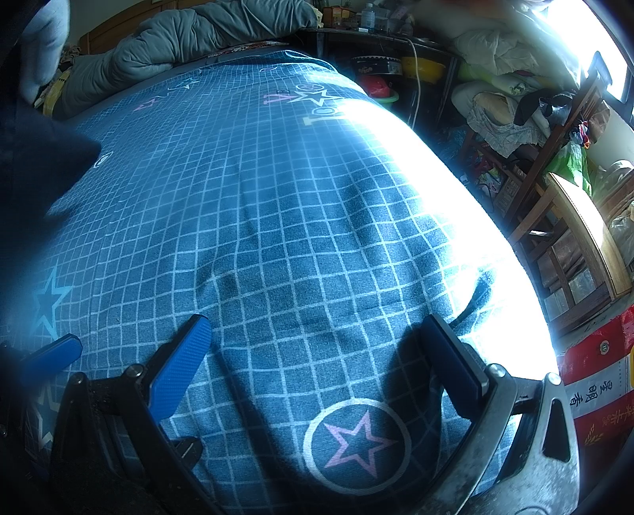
**Question:** Tell me the distance between the camera and point (460,69). A rough figure will do. Say it as you would aloud.
**Answer:** Seven hundred twenty-one millimetres

**Question:** Compute the depth of point (311,46) in camera coordinates. A rough figure will do. Say it as you would aloud.
**Answer:** Seven hundred fifty-eight millimetres

**Question:** From point (311,46), how far is point (460,69)? A rough figure will do. Say it as you would aloud.
**Answer:** Six hundred eighty-two millimetres

